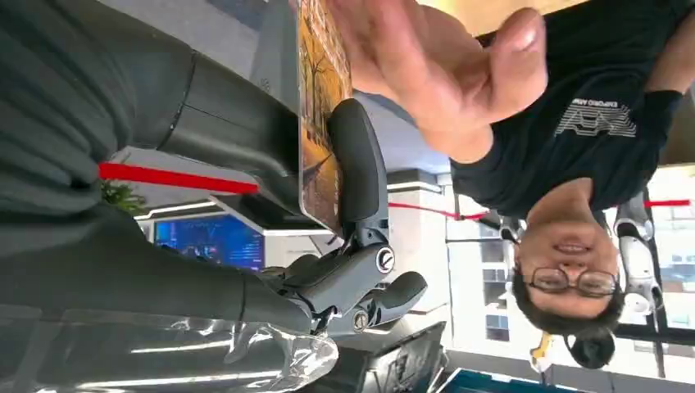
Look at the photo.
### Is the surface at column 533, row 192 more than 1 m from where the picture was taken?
nope

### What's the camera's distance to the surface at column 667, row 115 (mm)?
Depth: 771 mm.

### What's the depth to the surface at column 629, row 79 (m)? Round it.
Its depth is about 0.75 m.

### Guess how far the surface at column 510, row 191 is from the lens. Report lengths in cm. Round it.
Estimated at 77 cm.

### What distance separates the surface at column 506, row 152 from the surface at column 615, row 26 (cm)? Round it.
Close to 34 cm.

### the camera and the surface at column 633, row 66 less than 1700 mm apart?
yep

